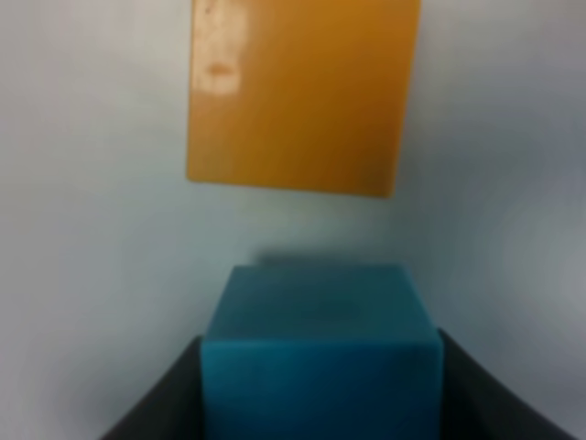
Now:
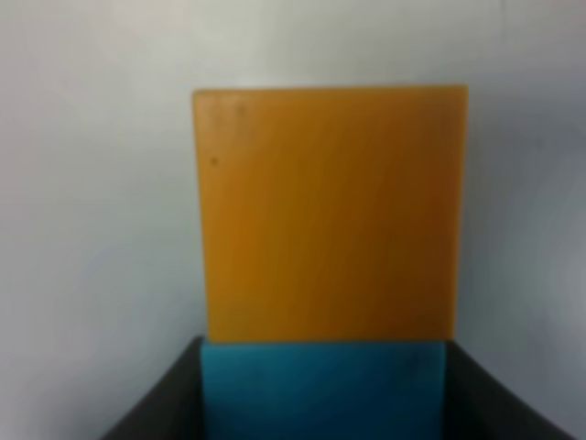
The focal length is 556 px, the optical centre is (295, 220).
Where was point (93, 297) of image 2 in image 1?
[95, 191]
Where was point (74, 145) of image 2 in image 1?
[83, 48]
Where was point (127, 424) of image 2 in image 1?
on the gripper
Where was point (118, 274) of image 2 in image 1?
[119, 170]
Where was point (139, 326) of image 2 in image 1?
[136, 220]
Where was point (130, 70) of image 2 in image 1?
out of view
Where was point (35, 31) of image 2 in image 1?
out of view
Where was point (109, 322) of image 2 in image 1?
[109, 214]
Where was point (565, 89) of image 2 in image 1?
[513, 15]
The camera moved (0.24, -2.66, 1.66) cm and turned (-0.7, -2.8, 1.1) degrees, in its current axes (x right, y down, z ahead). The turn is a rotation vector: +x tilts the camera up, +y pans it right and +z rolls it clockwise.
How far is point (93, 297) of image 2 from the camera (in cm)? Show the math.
In image 1: (95, 191)
Lens distortion: small
Without the rotation = (95, 191) rotated by (0.7, 2.8, -1.1) degrees = (124, 188)
Shift in y = 188 - 297 = -109 px
Pixels from centre = 188 - 220 = -32 px
Depth = (focal length × move down - pixels from centre × move ahead) / shift = (556 × (-2.66) - (-32) × 1.66) / (-109) = (-1478.96 - (-53.12)) / (-109) = -1425.84 / (-109) = 13.1 cm
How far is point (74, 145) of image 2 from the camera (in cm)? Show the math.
In image 1: (83, 48)
Lens distortion: small
Without the rotation = (83, 48) rotated by (0.7, 2.8, -1.1) degrees = (110, 47)
Shift in y = 47 - 145 = -98 px
Pixels from centre = 47 - 220 = -173 px
Depth = (focal length × move down - pixels from centre × move ahead) / shift = (556 × (-2.66) - (-173) × 1.66) / (-98) = (-1478.96 - (-287.18)) / (-98) = -1191.78 / (-98) = 12.2 cm
